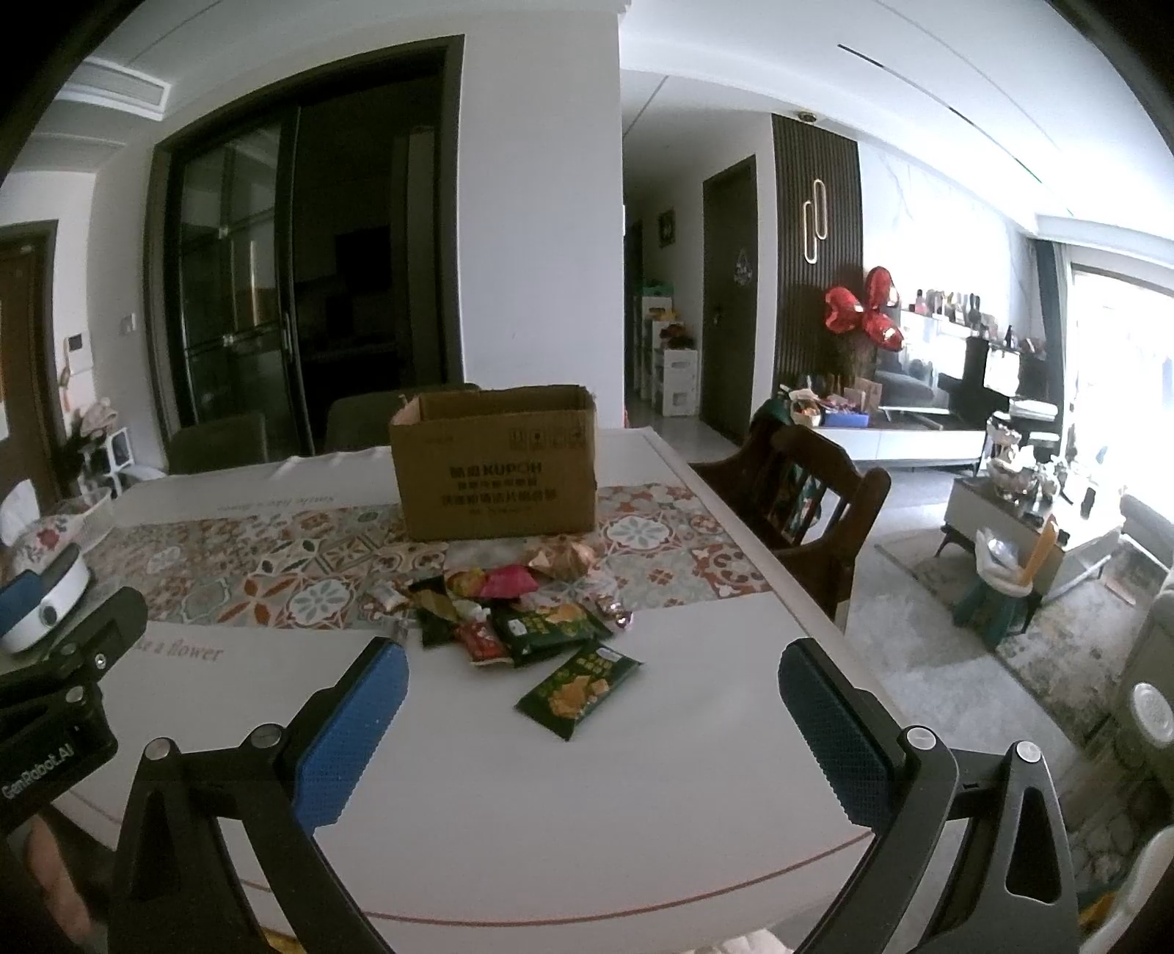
From one position equally far from both, which of the green chip bag at (585, 680) or the cardboard box at (483, 461) would only fit entirely in the frame at a wider zoom?
Answer: The cardboard box
With only a small cloth at hand, which would be harder to cover completely, the cardboard box at (483, 461) or the green chip bag at (585, 680)?
Answer: The cardboard box
